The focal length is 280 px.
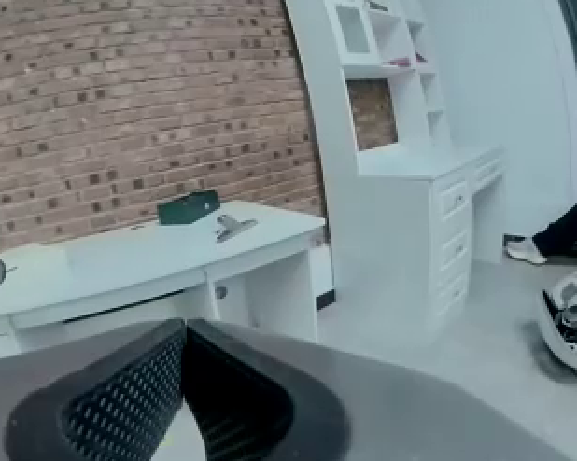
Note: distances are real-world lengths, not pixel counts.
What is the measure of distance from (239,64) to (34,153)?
3.395 ft

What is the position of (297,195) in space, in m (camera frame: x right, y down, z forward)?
(0.053, -0.186, 1.537)

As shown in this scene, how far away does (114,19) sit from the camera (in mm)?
826

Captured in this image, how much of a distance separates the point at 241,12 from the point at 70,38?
86.4 centimetres

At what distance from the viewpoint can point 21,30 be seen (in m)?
0.600

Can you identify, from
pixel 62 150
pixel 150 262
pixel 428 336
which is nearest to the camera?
pixel 150 262

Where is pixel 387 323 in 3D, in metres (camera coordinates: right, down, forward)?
(0.506, 0.467, 1.476)

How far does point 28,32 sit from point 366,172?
161.6 centimetres

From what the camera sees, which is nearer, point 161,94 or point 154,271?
point 154,271

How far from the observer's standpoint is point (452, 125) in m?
1.889

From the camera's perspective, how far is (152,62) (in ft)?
3.175

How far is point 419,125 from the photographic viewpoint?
1711 millimetres

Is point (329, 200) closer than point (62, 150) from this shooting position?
No

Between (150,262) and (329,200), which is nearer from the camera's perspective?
(150,262)

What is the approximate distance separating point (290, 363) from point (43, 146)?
3.975ft

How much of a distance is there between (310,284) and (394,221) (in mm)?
560

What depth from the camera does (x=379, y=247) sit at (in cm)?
137.4

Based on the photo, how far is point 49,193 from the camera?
0.830 meters

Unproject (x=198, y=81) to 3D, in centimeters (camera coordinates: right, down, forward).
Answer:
(-37.4, -67.4, 111.0)

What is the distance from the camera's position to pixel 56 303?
46.3 centimetres

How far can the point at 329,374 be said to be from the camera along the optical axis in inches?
3.11

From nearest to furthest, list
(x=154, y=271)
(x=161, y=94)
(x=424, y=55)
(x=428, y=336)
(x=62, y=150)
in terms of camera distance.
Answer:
1. (x=154, y=271)
2. (x=62, y=150)
3. (x=161, y=94)
4. (x=428, y=336)
5. (x=424, y=55)

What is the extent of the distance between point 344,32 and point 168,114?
924 mm
